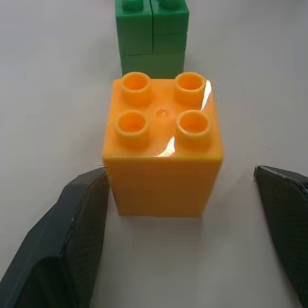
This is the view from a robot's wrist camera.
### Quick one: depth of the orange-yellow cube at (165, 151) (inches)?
2.9 in or so.

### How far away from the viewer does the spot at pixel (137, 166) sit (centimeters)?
It's 7.5 cm away.

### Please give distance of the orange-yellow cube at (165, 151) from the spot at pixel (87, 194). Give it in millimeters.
approx 25 mm

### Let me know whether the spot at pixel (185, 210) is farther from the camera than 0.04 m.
yes

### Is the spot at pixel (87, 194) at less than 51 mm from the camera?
no

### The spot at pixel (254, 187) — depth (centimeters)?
Looks like 10.2 cm.

